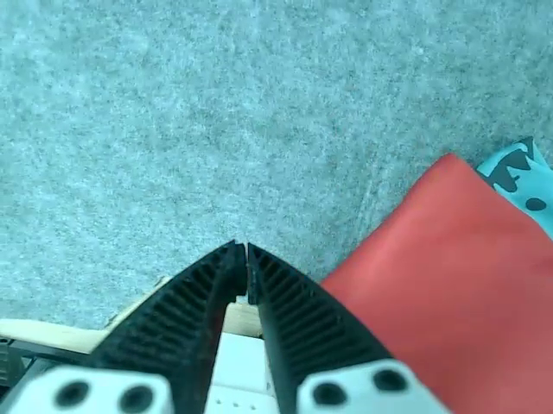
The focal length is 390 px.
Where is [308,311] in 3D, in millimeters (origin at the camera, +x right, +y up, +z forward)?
(9, -28, 100)

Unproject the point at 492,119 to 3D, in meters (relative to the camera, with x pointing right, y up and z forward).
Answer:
(0.124, 0.046, 0.221)

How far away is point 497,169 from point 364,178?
0.07 m

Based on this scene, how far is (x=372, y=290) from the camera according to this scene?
22.9 cm

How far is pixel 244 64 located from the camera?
0.711 ft

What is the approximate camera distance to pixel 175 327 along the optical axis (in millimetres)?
93

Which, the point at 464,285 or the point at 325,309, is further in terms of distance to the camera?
the point at 464,285

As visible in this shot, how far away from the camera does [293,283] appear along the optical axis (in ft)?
0.37

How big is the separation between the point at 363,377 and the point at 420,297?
0.17 m

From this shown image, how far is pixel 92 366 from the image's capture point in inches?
3.16

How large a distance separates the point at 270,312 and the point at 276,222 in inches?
5.64

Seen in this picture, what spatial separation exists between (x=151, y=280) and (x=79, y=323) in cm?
6.3

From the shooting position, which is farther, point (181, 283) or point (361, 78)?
point (361, 78)

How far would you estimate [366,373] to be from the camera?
7.8 centimetres

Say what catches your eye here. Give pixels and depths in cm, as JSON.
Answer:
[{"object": "red shirt", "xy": [449, 285], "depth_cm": 22.7}]

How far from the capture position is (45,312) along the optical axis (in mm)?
270

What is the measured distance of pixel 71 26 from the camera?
0.701 feet

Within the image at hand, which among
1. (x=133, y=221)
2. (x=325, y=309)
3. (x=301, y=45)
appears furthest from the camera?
(x=133, y=221)
